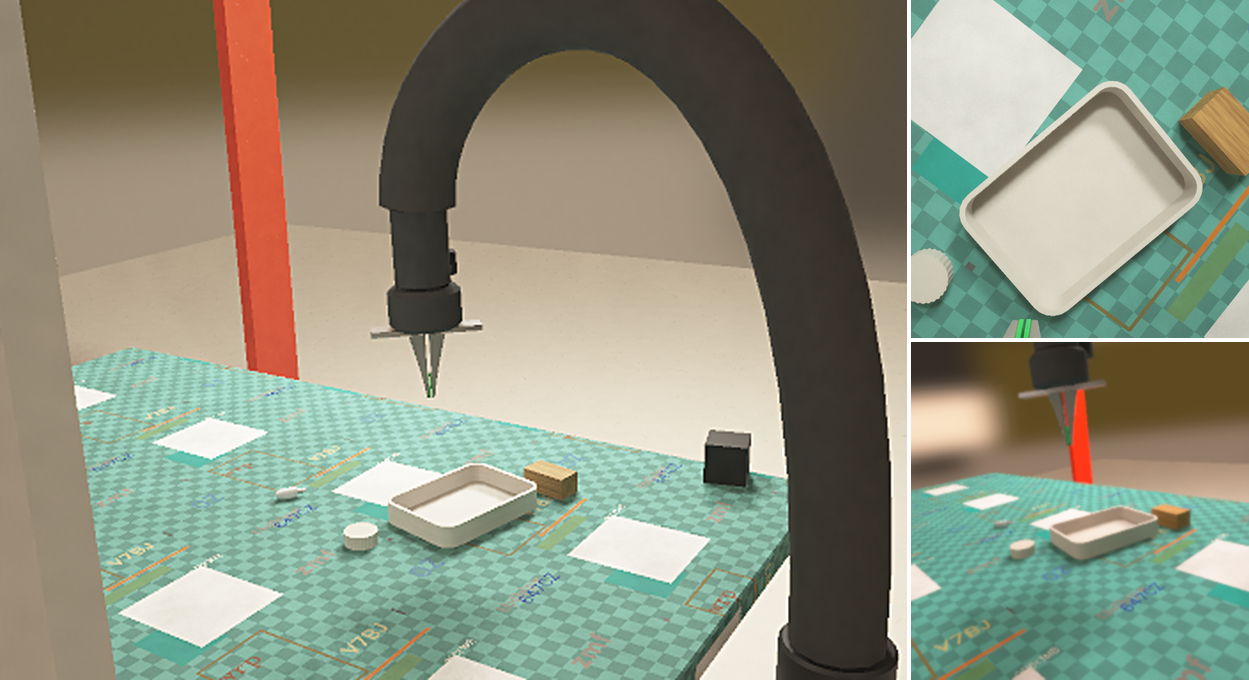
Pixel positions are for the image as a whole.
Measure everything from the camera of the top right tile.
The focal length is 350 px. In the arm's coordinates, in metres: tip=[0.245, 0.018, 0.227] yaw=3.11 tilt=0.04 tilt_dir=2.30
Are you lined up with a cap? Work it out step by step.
Cap: pixel (925, 276)
Where the gripper would land: (1036, 229)
Error right in the image ≈ -0.075 m
Error up in the image ≈ -0.029 m
Image right, in the arm's axes = (cos(yaw), sin(yaw)) = (cos(3.11), sin(3.11)) = (-1.000, 0.032)
Image up, in the arm's axes = (-sin(yaw), cos(yaw)) = (-0.032, -1.000)
Move = error right * image right + error up * image up = -0.075 * (-1.000, 0.032) + (-0.029) * (-0.032, -1.000) = (0.076, 0.027) m
Goal = tip + move = (0.245, 0.018) + (0.076, 0.027) = (0.321, 0.045) m
Length of the move = sqrt(0.076^2 + 0.027^2) = 0.081 m
Lined up (within 0.02 m)? 0.081 >= 0.02, so no
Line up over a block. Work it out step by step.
Block: pixel (1228, 132)
Where the gripper would land: (1036, 229)
Error right in the image ≈ 0.126 m
Error up in the image ≈ 0.067 m
Image right, in the arm's axes = (cos(yaw), sin(yaw)) = (cos(3.11), sin(3.11)) = (-1.000, 0.032)
Image up, in the arm's axes = (-sin(yaw), cos(yaw)) = (-0.032, -1.000)
Move = error right * image right + error up * image up = 0.126 * (-1.000, 0.032) + 0.067 * (-0.032, -1.000) = (-0.128, -0.063) m
Goal = tip + move = (0.245, 0.018) + (-0.128, -0.063) = (0.117, -0.045) m
Length of the move = sqrt((-0.128)^2 + (-0.063)^2) = 0.143 m
Lined up to begin with (within 0.02 m)? 0.143 >= 0.02, so no
